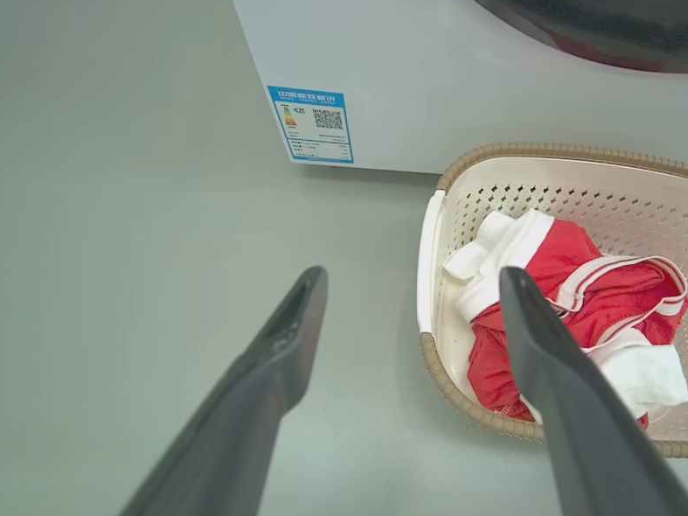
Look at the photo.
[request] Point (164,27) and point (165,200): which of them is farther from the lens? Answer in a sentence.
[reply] Point (164,27) is more distant.
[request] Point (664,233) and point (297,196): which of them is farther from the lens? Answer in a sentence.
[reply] Point (297,196) is more distant.
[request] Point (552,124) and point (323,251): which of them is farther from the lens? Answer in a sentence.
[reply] Point (323,251) is more distant.
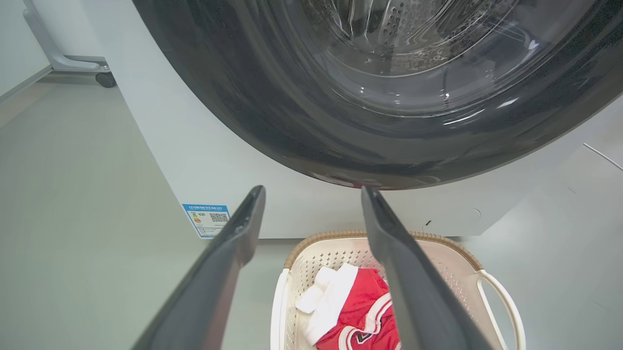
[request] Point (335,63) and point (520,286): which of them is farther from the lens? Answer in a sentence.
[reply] Point (520,286) is more distant.
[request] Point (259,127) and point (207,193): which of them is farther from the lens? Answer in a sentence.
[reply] Point (207,193) is more distant.
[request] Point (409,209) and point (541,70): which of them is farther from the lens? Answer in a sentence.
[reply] Point (409,209) is more distant.
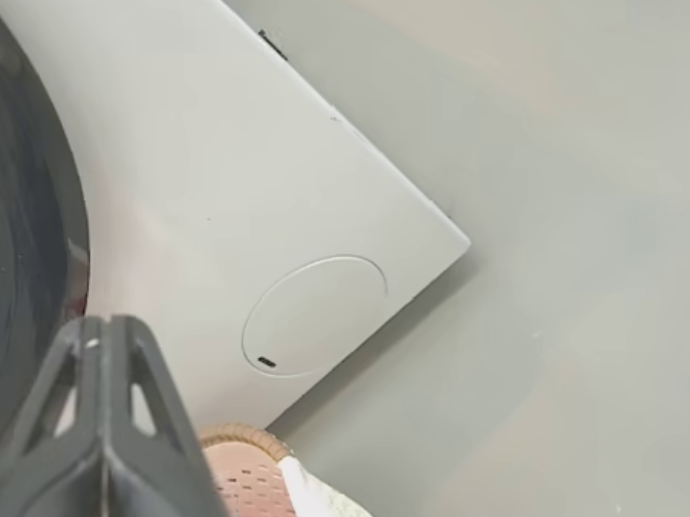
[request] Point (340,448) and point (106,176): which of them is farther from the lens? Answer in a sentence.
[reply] Point (340,448) is more distant.
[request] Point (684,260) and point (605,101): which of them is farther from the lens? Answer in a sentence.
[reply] Point (605,101) is more distant.
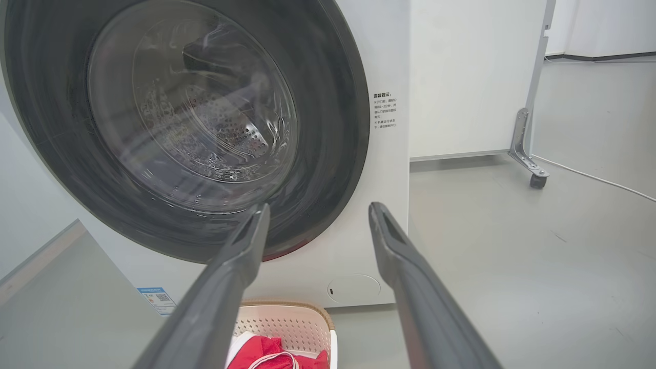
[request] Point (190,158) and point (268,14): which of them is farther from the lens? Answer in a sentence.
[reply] Point (190,158) is more distant.
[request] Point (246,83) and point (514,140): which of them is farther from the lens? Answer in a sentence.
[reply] Point (514,140) is more distant.
